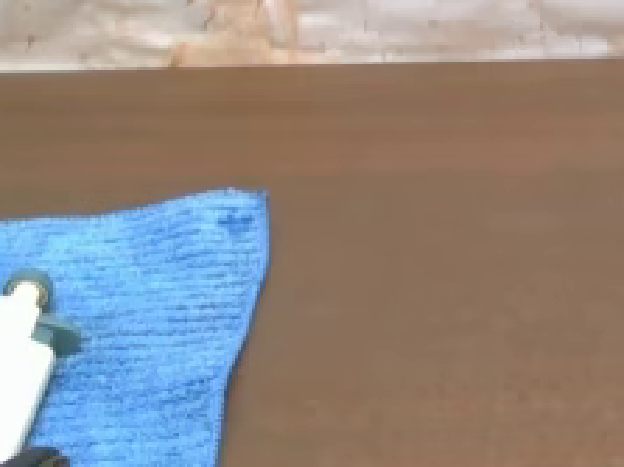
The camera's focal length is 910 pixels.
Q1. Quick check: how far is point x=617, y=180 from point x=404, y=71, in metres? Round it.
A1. About 0.19 m

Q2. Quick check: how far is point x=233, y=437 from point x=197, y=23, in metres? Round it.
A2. About 0.35 m

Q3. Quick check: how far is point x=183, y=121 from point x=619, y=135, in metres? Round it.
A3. About 0.26 m

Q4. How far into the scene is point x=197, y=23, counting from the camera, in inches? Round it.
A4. About 24 in

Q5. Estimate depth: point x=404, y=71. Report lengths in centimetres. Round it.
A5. About 60 cm

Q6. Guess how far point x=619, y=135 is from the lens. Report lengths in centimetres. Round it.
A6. About 50 cm

